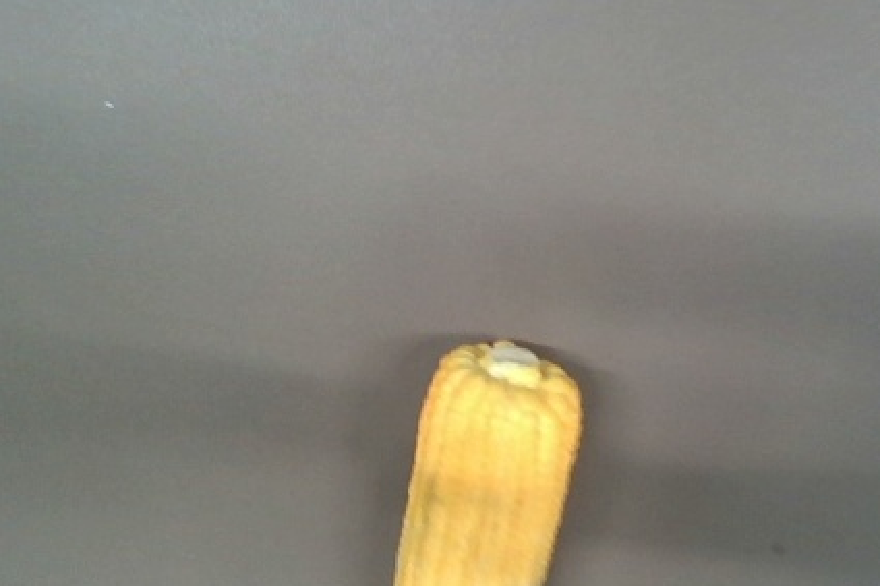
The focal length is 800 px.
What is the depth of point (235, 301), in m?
0.276
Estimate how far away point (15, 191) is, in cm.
26.7
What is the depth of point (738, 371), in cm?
28.0
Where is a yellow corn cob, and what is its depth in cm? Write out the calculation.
Position in the image: (481, 547)
Opposite edges: (399, 534), (549, 570)
Span in the image = √((549 − 399)² + (570 − 534)²) = 154 px
True span ≈ 5.0 cm
Depth = focal length × true span ÷ span in the image = 800 × 5.0 ÷ 154 = 26.0 cm
